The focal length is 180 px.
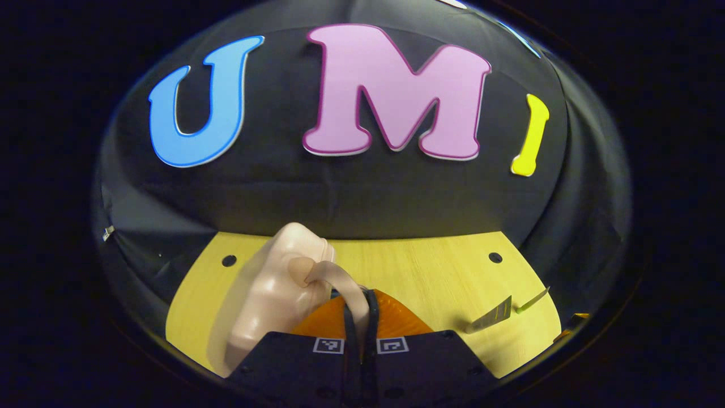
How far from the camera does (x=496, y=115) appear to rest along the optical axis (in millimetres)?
261

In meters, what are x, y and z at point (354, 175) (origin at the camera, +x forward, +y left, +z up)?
(0.351, 0.015, 0.069)

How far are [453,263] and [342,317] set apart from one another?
1.565ft

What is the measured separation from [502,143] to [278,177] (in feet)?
1.67

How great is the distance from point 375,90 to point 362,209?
0.28 m

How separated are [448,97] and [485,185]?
0.27 metres

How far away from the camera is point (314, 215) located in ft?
1.38

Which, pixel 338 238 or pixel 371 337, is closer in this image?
pixel 371 337

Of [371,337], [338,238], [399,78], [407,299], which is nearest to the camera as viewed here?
[371,337]

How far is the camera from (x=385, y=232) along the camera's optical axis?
49.1cm

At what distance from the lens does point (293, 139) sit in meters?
0.28

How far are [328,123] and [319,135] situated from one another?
0.03 metres

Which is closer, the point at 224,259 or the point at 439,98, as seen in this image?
the point at 439,98

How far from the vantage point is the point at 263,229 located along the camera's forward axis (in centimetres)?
46.9

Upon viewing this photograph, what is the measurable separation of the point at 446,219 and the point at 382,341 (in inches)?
18.62

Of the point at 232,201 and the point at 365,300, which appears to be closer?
the point at 365,300

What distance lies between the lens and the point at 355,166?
1.105ft

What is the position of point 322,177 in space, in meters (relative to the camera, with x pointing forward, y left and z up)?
(0.347, 0.079, 0.066)

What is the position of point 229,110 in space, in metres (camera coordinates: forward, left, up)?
(0.213, 0.237, 0.196)

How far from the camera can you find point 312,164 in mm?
323

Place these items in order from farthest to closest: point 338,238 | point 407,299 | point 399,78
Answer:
point 338,238 → point 407,299 → point 399,78

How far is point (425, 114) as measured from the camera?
269 millimetres

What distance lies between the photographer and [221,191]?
0.34 meters
